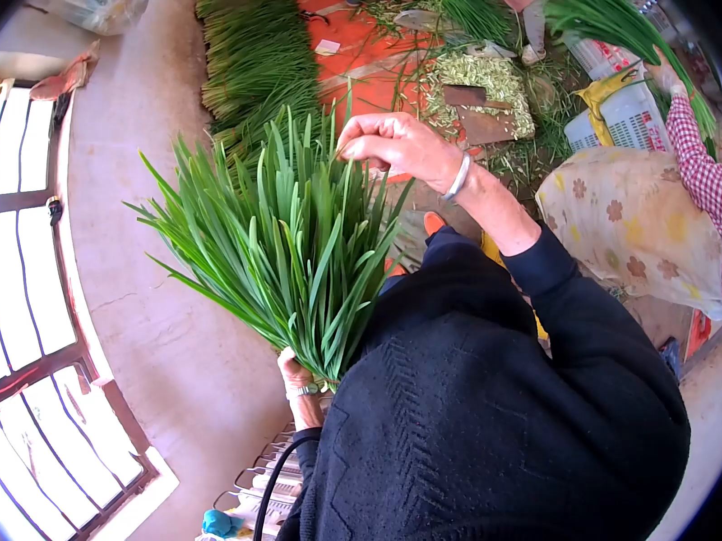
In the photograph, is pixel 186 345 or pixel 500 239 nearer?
pixel 500 239

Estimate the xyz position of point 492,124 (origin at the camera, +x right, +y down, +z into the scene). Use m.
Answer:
(0.557, -0.609, 0.942)

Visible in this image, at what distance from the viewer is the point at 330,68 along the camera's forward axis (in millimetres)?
1144

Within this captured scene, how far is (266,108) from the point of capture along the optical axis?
1069mm

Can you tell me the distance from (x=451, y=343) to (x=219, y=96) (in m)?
1.40

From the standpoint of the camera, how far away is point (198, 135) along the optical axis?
1.03 metres

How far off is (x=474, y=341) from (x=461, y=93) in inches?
43.86

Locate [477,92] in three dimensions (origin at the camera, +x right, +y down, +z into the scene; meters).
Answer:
(0.499, -0.746, 0.914)

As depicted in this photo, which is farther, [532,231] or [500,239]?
[500,239]

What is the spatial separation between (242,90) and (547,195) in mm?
1400

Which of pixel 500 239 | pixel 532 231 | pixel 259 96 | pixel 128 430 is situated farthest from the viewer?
pixel 259 96

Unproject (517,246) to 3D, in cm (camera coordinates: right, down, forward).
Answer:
(16.9, -2.6, 26.3)

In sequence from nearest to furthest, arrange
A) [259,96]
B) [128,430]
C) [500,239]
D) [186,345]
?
[500,239] < [128,430] < [186,345] < [259,96]

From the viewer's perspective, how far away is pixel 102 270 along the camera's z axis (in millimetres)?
522

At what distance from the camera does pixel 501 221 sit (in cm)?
24.8

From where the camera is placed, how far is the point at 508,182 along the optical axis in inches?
44.26

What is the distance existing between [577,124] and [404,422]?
143.2cm

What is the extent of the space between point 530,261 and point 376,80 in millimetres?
1258

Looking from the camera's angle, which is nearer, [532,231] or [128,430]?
[532,231]

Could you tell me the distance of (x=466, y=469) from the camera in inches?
4.80

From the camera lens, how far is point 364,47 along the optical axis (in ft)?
3.60

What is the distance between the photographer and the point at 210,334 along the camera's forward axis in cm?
89.9

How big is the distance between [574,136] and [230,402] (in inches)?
74.91
